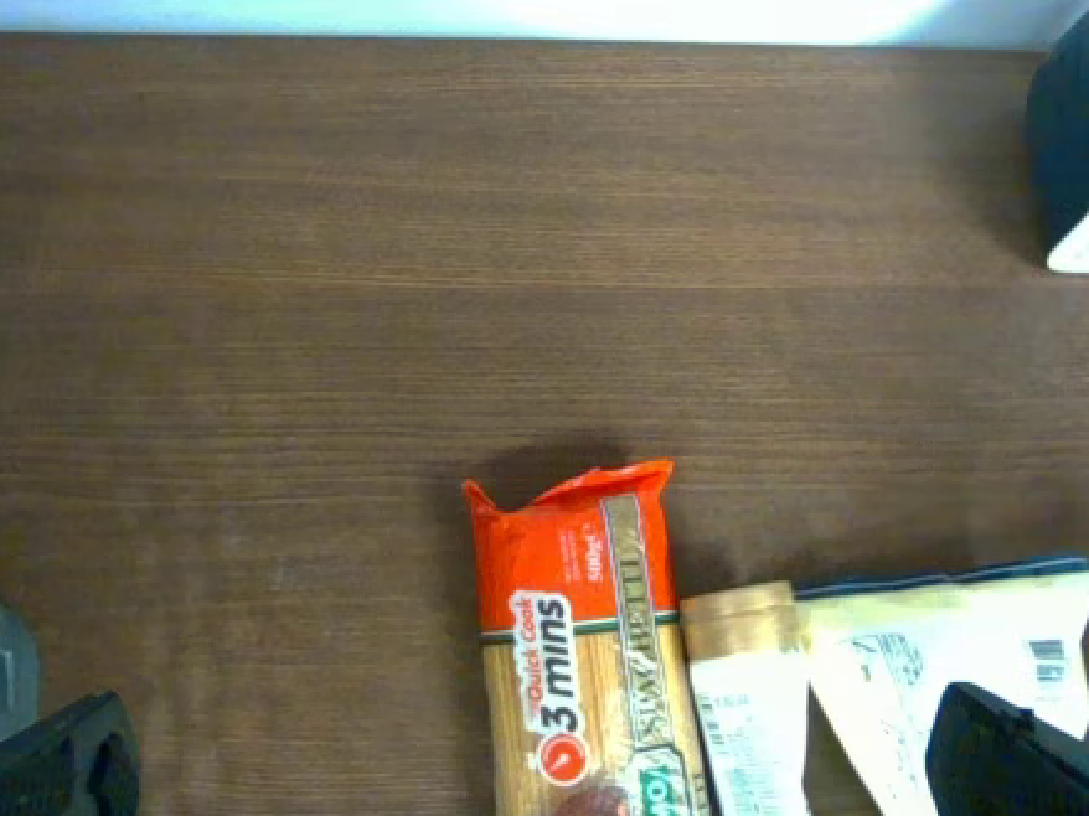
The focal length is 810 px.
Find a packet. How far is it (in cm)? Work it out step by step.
Position in the image: (604, 807)
Endpoints: (491, 698), (683, 676)
Size in the image = √((683 − 491)² + (698 − 676)²) = 193 px
Physical size ≈ 7.8 cm
Depth = focal length × physical size / size in the image = 810 × 7.8 / 193 = 32.7 cm
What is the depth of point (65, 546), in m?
0.35
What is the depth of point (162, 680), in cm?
34.3
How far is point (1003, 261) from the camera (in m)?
0.43
